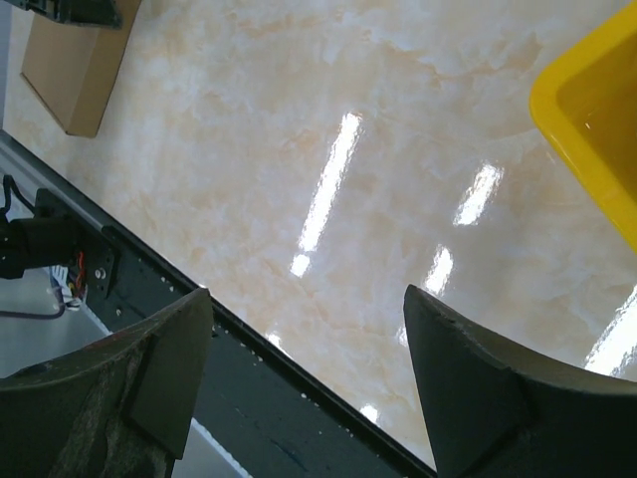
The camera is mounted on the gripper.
Query: farther from camera: the surface at (440,399) or the surface at (627,374)?
Result: surface at (627,374)
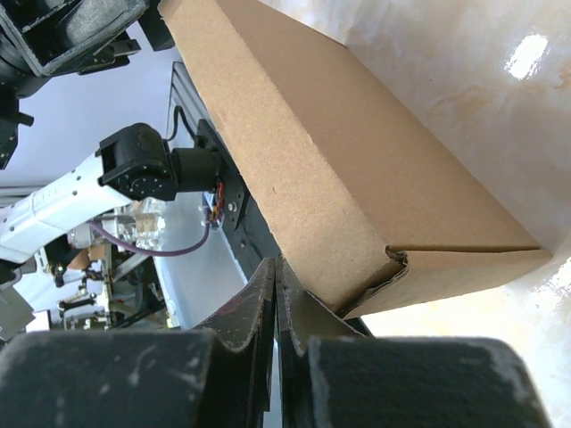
Query: farther from camera: the surface at (148,307) or the surface at (426,164)?
Result: surface at (148,307)
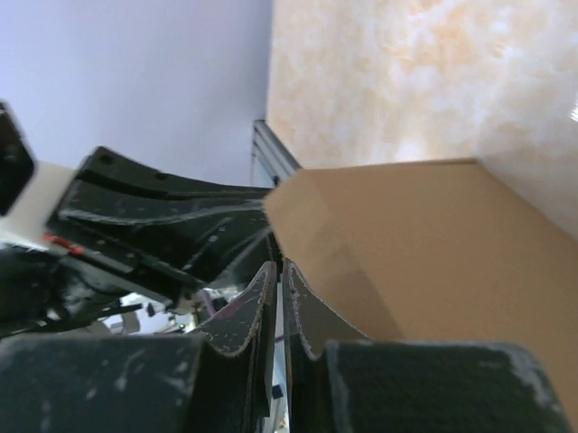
Query: farther from camera: the surface at (415,128) or the surface at (259,38)?
Result: surface at (259,38)
